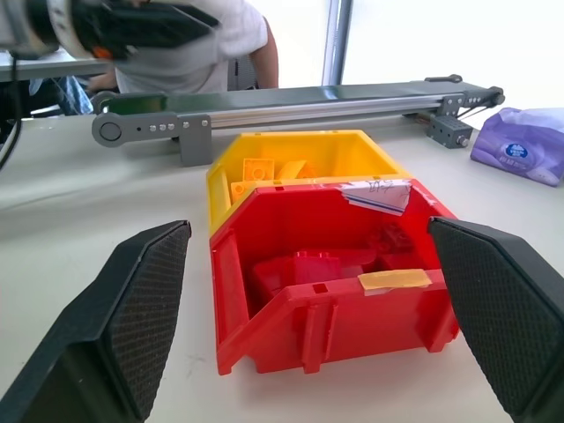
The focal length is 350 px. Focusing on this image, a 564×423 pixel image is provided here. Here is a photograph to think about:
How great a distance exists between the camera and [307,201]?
270 millimetres

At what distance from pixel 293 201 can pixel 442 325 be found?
130 mm

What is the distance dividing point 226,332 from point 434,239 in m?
0.152

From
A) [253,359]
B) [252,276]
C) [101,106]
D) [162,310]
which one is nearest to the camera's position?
[162,310]

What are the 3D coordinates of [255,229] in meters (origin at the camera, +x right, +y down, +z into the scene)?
(-0.017, 0.015, 0.272)

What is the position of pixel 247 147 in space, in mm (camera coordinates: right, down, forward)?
(-32, -67, 373)

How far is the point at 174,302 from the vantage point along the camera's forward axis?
3.34 inches

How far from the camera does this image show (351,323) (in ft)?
0.668

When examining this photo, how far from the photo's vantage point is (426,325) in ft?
0.726

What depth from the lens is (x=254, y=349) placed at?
20.1 centimetres

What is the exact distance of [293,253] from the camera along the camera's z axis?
29.1 cm

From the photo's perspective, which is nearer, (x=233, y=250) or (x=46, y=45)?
(x=233, y=250)

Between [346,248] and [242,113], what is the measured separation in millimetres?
261

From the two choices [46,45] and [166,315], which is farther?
[46,45]

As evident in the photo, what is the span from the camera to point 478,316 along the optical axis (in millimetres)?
78

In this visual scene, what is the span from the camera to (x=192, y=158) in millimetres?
471

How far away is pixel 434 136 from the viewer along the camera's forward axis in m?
0.614

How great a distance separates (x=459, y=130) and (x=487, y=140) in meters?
0.058

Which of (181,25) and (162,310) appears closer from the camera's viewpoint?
(162,310)

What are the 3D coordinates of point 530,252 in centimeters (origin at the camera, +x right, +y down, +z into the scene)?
(5.2, 0.9, 7.1)

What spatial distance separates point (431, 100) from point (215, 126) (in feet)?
1.269

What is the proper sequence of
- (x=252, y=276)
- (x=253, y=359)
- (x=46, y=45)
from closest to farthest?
1. (x=253, y=359)
2. (x=252, y=276)
3. (x=46, y=45)

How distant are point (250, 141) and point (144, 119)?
14.7 cm
